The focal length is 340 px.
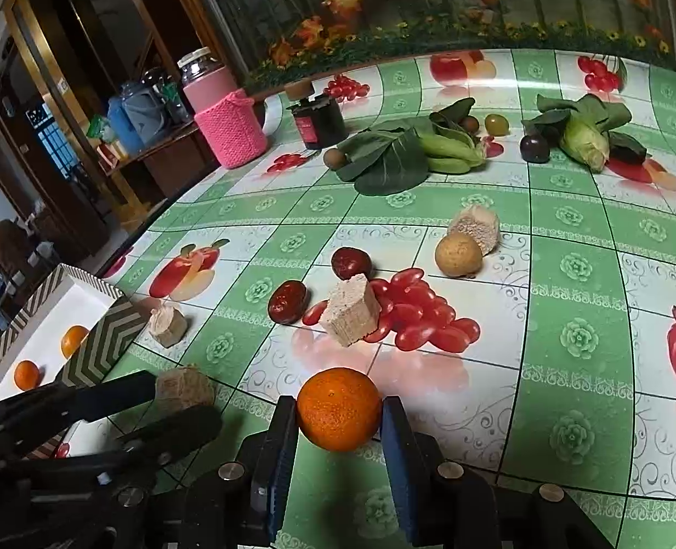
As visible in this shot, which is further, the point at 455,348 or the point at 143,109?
the point at 143,109

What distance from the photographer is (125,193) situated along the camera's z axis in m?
1.824

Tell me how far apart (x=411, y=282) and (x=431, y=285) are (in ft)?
0.038

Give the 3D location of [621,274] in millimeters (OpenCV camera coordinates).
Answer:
(160, -7, 142)

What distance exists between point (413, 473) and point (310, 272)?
161 millimetres

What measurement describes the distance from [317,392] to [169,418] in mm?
67

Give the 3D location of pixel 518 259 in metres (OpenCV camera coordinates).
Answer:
(0.103, -0.011, 0.174)

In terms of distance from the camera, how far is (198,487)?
63 millimetres

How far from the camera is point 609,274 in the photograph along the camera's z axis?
0.145m

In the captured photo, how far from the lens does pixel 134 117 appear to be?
1254 millimetres

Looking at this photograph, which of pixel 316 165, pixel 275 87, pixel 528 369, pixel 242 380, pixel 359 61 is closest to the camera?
pixel 528 369

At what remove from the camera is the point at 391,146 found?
0.262 m

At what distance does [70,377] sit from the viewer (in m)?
0.184

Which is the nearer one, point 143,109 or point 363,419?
point 363,419

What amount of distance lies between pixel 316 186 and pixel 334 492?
26.7 cm

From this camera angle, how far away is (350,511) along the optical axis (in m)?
0.106

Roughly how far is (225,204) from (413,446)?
13.45 inches

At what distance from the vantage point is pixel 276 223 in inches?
11.33

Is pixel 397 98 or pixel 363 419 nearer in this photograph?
pixel 363 419

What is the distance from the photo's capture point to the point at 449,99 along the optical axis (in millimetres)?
395

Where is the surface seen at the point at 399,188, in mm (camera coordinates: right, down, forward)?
(49, -70, 262)

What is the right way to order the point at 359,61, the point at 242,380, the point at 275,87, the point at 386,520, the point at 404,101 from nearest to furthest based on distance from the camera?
the point at 386,520 → the point at 242,380 → the point at 404,101 → the point at 359,61 → the point at 275,87

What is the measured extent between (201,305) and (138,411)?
91mm
